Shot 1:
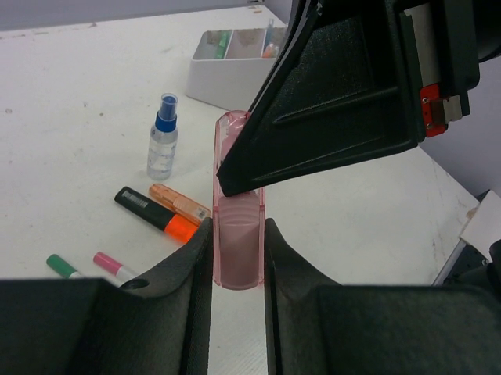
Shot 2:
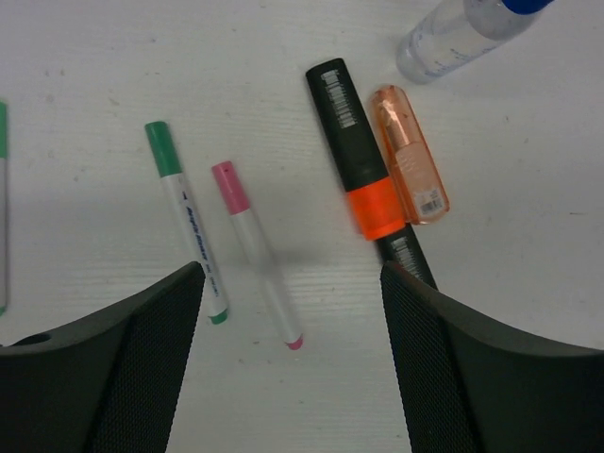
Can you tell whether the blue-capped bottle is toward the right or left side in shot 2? Right.
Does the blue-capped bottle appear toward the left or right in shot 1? Left.
